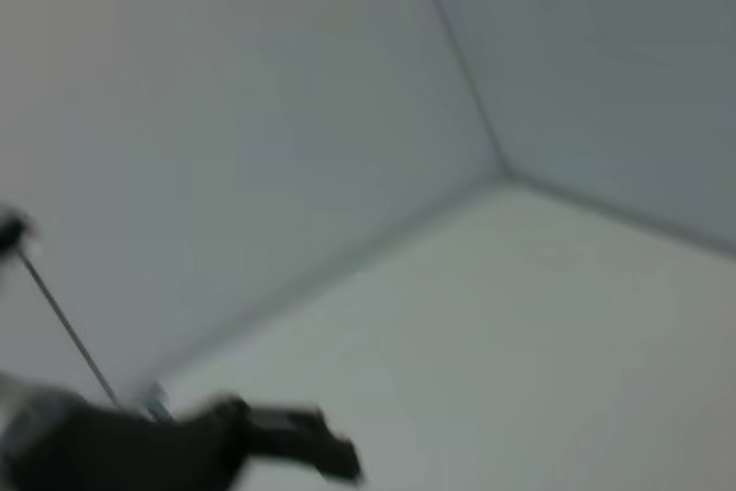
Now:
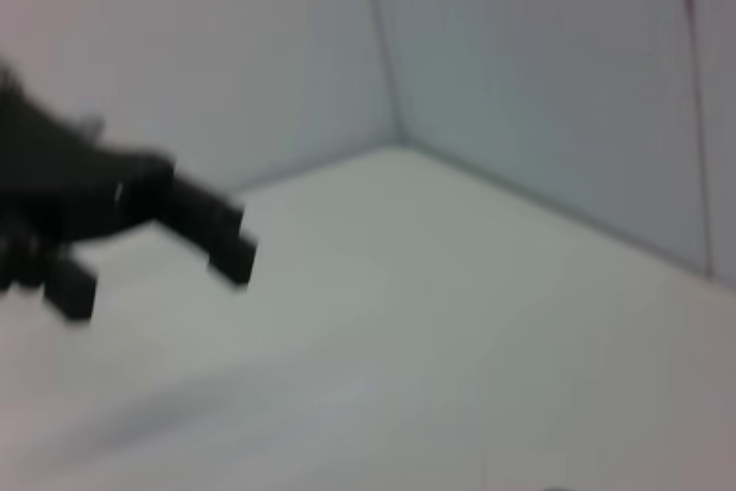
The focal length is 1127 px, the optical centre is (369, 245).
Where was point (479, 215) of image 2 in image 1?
[602, 256]
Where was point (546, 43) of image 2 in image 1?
[638, 79]
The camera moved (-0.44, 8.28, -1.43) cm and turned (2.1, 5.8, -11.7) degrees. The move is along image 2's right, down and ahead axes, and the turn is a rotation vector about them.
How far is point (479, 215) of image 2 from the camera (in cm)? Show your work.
Same point in image 1: (602, 256)
Lens distortion: small
Corrected for the turn = (602, 256) rotated by (-2.1, -5.8, 11.7) degrees = (475, 332)
Parallax in y = 332 − 215 = 117 px
Pixels from centre = 332 − 245 = 87 px
Depth = (focal length × move down − pixels from centre × move ahead) / parallax = (1127 × 8.28 − 87 × (-1.43)) / 117 = (9331.56 − (-124.41)) / 117 = 9455.97 / 117 = 80.8 cm
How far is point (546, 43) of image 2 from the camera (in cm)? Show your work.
Same point in image 1: (638, 79)
Lens distortion: small
Corrected for the turn = (638, 79) rotated by (-2.1, -5.8, 11.7) degrees = (543, 169)
Parallax in y = 169 − 43 = 126 px
Pixels from centre = 169 − 245 = -76 px
Depth = (focal length × move down − pixels from centre × move ahead) / parallax = (1127 × 8.28 − (-76) × (-1.43)) / 126 = (9331.56 − 108.68) / 126 = 9222.88 / 126 = 73.2 cm
